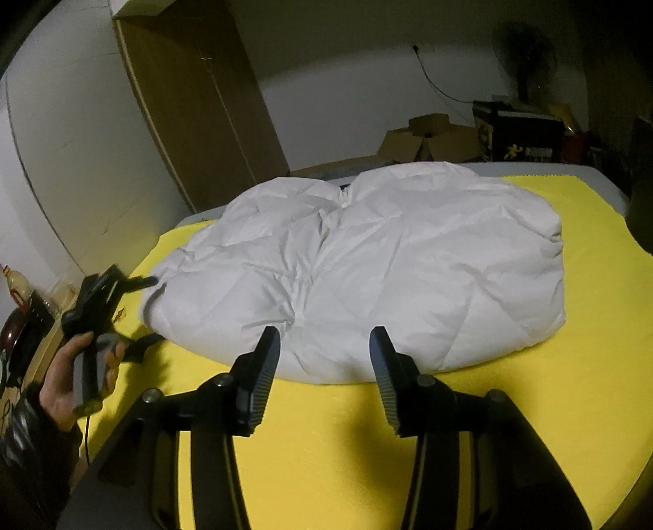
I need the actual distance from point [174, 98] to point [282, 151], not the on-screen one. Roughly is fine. They're about 111 cm apart.
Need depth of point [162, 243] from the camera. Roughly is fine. Around 56 cm.
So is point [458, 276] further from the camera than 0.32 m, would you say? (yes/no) no
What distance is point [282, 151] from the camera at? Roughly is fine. Somewhere near 175 cm.
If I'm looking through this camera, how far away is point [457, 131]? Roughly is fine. Maybe 111 cm.
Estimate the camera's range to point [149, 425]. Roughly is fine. Somewhere near 5 cm.
